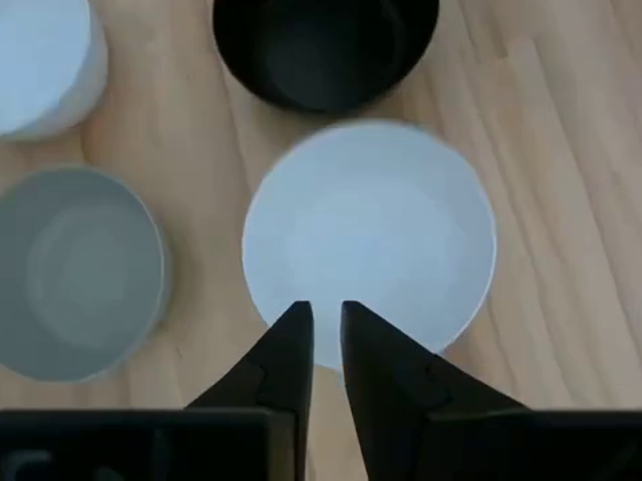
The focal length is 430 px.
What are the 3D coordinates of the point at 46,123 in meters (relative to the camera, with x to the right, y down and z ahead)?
(-0.213, -0.091, 0.322)

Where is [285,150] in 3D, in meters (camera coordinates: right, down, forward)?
(-0.030, -0.074, 0.358)

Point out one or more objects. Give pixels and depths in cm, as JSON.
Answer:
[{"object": "white bowl", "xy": [368, 234], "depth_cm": 32.3}]

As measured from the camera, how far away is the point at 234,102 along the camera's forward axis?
366mm

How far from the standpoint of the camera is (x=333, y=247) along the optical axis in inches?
12.58

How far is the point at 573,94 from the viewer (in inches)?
14.06

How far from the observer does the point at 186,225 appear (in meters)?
0.353

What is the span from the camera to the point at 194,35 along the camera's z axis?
1.232ft

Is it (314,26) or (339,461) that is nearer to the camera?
(339,461)

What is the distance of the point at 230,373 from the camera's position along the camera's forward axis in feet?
0.221

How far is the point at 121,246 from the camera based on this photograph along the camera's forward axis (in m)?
0.353

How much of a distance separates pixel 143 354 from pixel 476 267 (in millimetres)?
260

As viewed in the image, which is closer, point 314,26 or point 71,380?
point 71,380

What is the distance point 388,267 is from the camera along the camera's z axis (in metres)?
0.319

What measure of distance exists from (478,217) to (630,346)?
15.6 centimetres

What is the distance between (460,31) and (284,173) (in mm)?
203

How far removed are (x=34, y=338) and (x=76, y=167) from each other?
143 mm

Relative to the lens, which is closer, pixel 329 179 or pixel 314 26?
pixel 329 179
